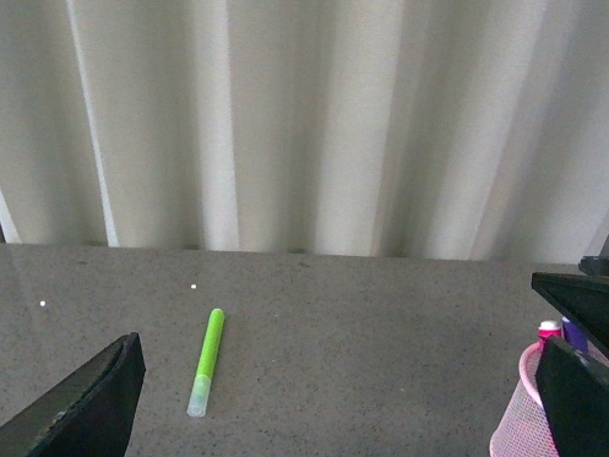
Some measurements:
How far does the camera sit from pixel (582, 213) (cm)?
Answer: Approx. 64.1 cm.
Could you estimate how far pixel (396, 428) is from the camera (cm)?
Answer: Approx. 42.0 cm.
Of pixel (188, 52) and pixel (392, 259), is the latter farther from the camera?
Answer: Yep.
